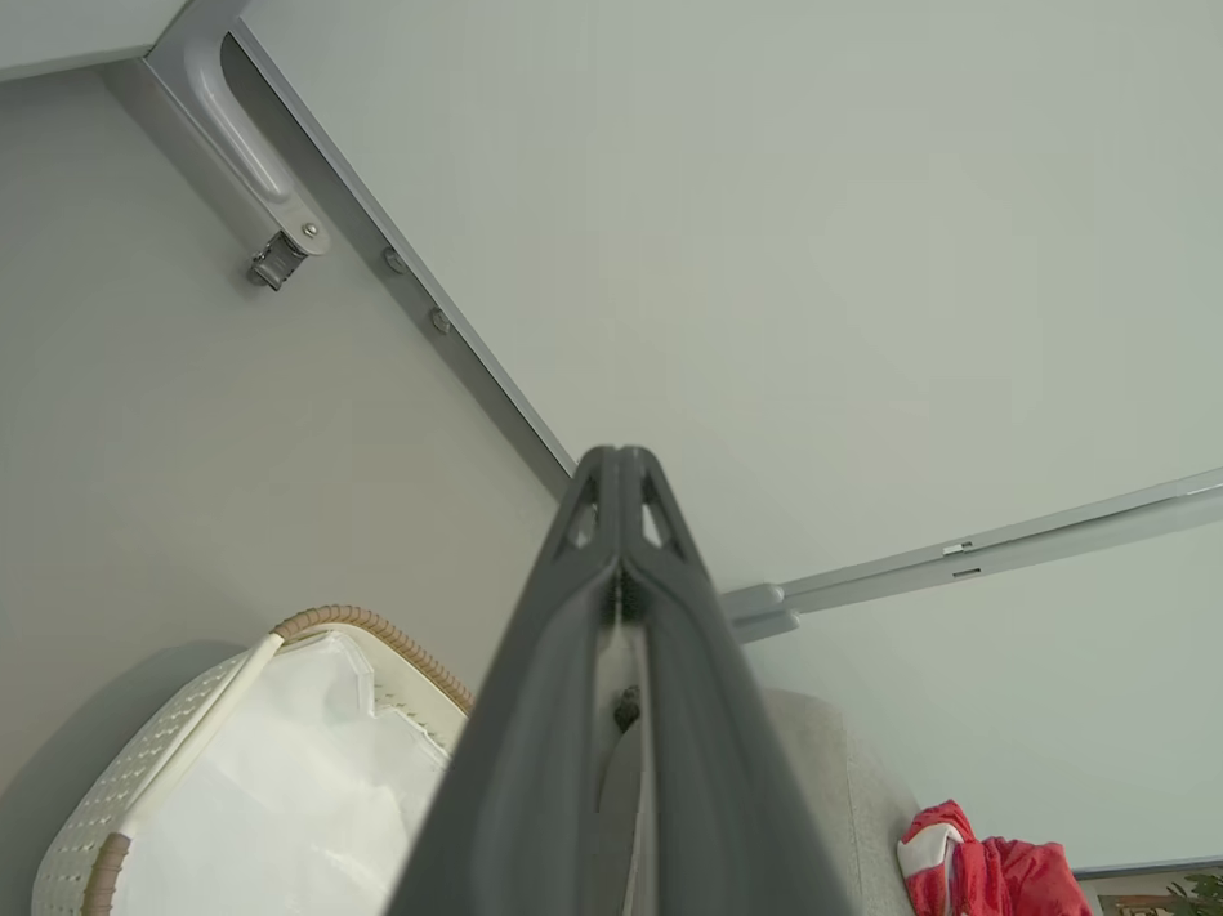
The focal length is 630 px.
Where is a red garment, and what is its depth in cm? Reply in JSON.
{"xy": [996, 875], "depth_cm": 58.2}
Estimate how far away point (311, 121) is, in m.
0.688
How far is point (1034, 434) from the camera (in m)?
0.752
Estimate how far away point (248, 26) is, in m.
0.639
